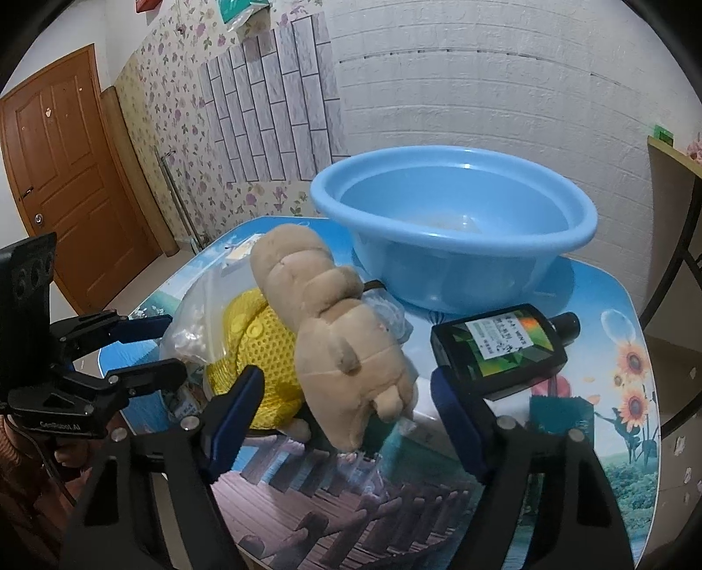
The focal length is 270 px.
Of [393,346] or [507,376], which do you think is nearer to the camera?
[393,346]

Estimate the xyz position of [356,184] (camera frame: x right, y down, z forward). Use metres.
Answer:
(0.009, -0.119, 0.273)

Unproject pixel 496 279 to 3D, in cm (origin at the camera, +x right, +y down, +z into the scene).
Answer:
(9.4, -1.0, 15.3)

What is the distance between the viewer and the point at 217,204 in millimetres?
1226

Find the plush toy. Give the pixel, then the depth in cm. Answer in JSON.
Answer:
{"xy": [334, 333], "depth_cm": 10.9}

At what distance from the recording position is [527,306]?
0.171 meters

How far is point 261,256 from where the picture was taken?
5.07 inches

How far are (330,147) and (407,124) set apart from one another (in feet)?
0.872

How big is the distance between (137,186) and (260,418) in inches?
82.45

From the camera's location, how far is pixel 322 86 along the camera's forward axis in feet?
2.033

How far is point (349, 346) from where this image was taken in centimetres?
10.6

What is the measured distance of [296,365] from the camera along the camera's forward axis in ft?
0.385

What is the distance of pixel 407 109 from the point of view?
581 millimetres

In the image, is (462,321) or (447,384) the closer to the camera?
(447,384)

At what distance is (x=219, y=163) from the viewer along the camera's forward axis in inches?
40.20

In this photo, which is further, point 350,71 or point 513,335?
point 350,71

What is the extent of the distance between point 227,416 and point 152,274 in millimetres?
2070

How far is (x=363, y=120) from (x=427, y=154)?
19.22 inches
